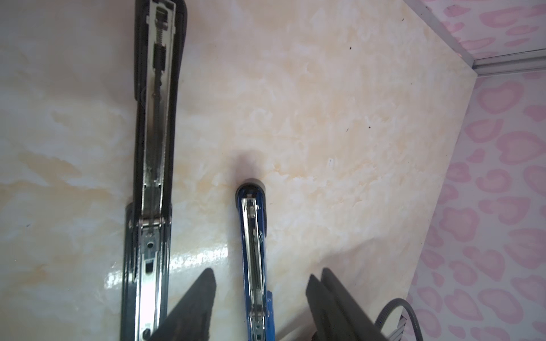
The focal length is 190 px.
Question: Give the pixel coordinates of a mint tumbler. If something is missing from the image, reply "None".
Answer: None

Question: Do you think point (206, 325) or point (359, 108) is closer to the camera? Answer in a sentence.
Answer: Of point (359, 108) and point (206, 325), the one nearer the lens is point (206, 325).

Question: Find a black stapler. Give the pixel, then the depth in mm. If something is missing from the image, reply "None".
Answer: (153, 132), 124 mm

